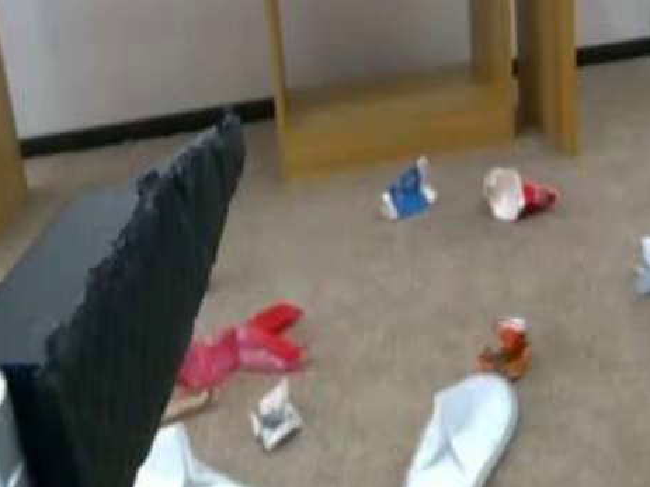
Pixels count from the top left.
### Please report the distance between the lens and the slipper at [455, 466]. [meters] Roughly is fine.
About 0.79 m.

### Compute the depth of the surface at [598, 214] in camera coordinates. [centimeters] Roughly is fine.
About 127 cm.

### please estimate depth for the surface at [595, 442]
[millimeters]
About 805 mm.

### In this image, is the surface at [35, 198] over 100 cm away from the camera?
Yes.

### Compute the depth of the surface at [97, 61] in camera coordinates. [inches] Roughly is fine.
About 81 in.

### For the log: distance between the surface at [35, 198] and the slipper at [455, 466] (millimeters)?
About 1399 mm.

